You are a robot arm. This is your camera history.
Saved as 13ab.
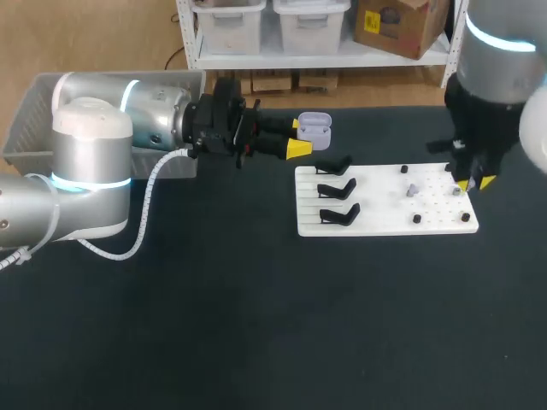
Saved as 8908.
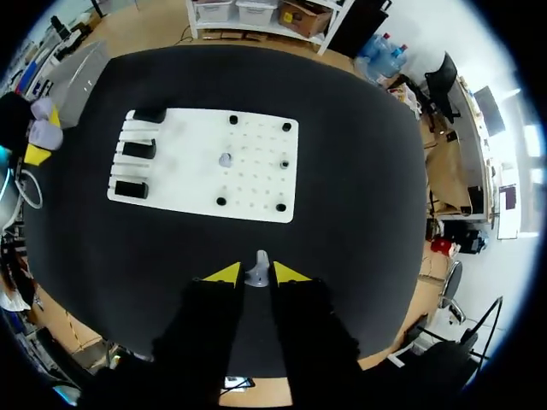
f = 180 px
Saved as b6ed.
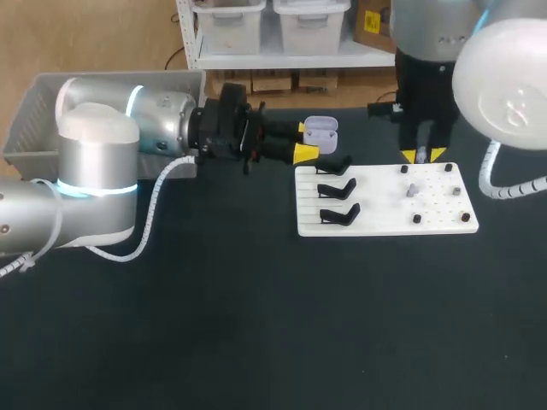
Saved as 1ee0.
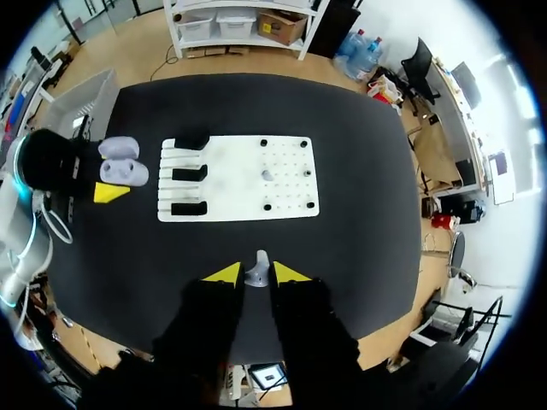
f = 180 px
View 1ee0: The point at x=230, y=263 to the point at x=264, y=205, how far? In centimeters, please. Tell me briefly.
Just about 11.8 centimeters.
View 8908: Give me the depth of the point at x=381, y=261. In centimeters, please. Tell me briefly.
Around 27.2 centimeters.
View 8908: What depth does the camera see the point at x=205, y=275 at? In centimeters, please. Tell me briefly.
About 23.3 centimeters from the camera.
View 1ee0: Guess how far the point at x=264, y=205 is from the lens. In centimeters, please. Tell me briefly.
Maybe 31.5 centimeters.
